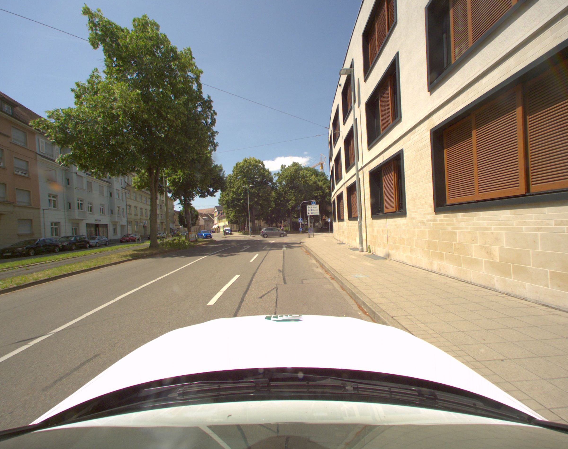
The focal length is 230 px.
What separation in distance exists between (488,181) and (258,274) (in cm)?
591

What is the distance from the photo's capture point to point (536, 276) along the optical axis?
357 centimetres

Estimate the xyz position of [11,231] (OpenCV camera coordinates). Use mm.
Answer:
(-26806, 708, 22161)

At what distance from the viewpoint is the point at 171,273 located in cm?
763

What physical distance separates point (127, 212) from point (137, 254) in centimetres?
4450

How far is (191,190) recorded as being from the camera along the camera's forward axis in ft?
75.6

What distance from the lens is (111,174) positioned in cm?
1921

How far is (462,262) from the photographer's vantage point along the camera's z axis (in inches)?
198

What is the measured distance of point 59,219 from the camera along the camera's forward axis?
2886cm

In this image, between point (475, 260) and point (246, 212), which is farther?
point (246, 212)

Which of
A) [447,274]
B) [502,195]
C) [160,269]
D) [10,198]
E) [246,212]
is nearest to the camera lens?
[502,195]

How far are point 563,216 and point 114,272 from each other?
11055 millimetres

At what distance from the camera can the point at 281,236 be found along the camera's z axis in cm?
3532

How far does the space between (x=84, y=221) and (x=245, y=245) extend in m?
29.9

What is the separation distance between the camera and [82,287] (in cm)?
580

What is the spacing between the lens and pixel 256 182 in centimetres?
4922

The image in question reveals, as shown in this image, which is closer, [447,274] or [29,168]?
[447,274]

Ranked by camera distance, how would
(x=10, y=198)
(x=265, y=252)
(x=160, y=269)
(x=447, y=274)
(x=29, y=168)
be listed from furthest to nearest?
(x=29, y=168) → (x=10, y=198) → (x=265, y=252) → (x=160, y=269) → (x=447, y=274)

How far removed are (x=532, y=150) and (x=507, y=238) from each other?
1.45 metres

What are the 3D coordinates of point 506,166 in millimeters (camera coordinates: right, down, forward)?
(3927, -1005, 4123)

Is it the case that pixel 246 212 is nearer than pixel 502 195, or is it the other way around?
pixel 502 195

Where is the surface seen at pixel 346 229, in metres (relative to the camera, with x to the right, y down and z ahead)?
(4.19, 0.36, 15.48)

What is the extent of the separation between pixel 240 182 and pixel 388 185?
41558 millimetres
